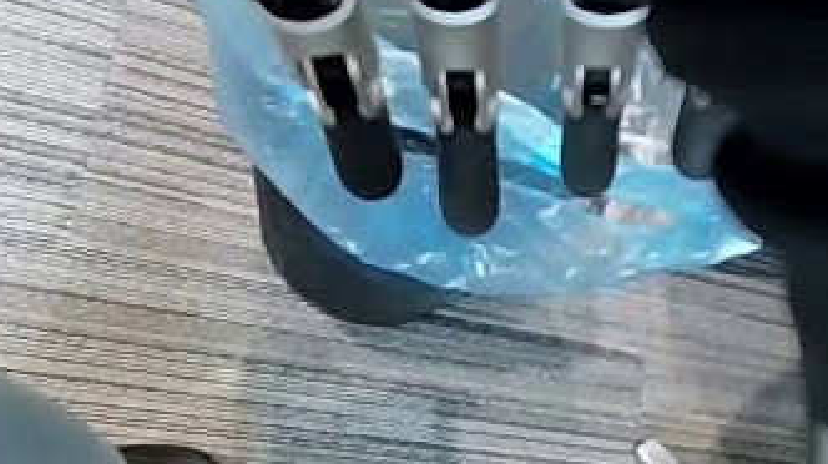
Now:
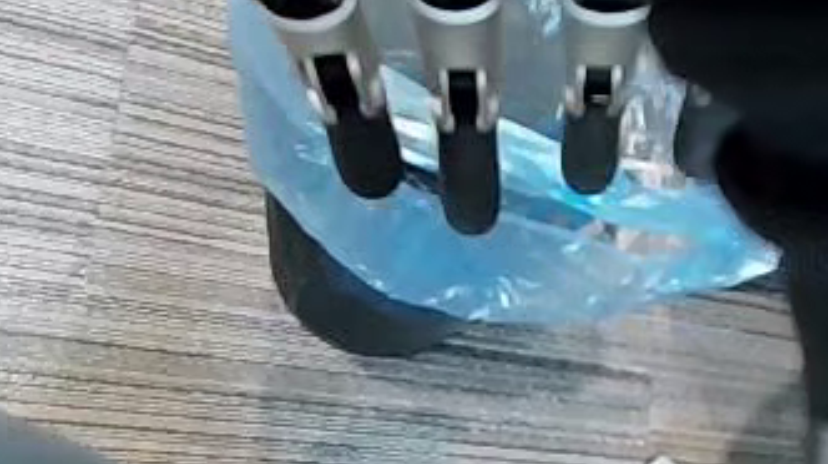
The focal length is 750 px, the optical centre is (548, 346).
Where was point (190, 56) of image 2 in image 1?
[187, 8]
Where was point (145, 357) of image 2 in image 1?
[130, 314]
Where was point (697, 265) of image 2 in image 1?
[676, 239]
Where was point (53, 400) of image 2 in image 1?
[35, 352]
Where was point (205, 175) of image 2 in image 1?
[198, 131]
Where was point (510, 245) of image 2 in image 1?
hidden
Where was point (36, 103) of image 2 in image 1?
[28, 49]
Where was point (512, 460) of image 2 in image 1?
[499, 434]
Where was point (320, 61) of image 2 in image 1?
on the gripper
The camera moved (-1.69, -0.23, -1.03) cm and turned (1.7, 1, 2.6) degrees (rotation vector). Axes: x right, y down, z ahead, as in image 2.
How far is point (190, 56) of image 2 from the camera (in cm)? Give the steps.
Same point in image 1: (187, 8)
Lens distortion: small
Without the rotation = (187, 8) rotated by (-1.7, -1, -2.6) degrees = (161, 48)
Parallax in x = 161 - 190 = -29 px
Pixels from centre = 161 - 548 = -387 px
Depth = (focal length * move right - pixels from centre * move ahead) / parallax = (750 * (-1.69) - (-387) * (-1.03)) / (-29) = (-1267.5 - 398.61) / (-29) = -1666.11 / (-29) = 57.5 cm
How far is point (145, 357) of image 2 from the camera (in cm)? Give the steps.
Same point in image 1: (130, 314)
Lens distortion: small
Without the rotation = (130, 314) rotated by (-1.7, -1, -2.6) degrees = (112, 356)
Parallax in x = 112 - 145 = -33 px
Pixels from centre = 112 - 548 = -436 px
Depth = (focal length * move right - pixels from centre * move ahead) / parallax = (750 * (-1.69) - (-436) * (-1.03)) / (-33) = (-1267.5 - 449.08) / (-33) = -1716.58 / (-33) = 52.0 cm
